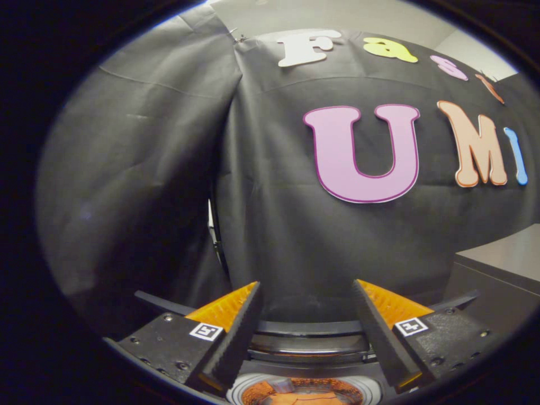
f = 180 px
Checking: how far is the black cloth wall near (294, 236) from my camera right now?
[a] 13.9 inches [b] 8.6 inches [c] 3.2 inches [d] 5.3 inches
[a]
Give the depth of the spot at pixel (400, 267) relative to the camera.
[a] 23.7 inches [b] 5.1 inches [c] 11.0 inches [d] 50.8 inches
[c]
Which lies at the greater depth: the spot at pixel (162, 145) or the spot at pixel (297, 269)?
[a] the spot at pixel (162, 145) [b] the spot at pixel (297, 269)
[b]
